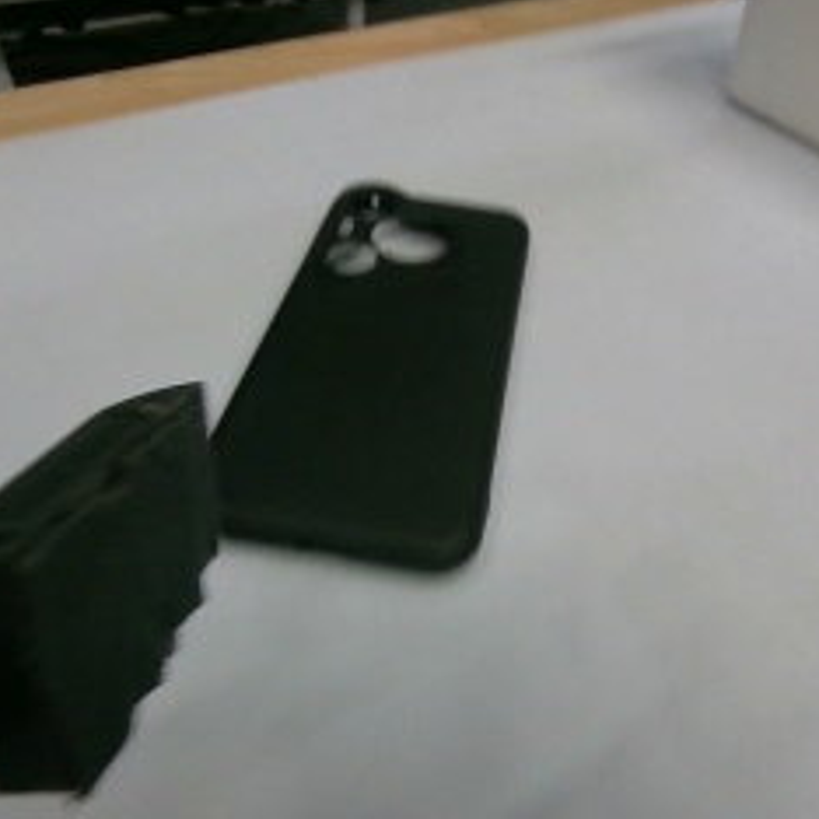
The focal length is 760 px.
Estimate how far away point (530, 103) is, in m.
0.391
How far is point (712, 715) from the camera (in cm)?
17.4
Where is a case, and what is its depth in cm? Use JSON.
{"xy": [379, 390], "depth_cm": 22.4}
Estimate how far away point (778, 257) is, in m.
0.309
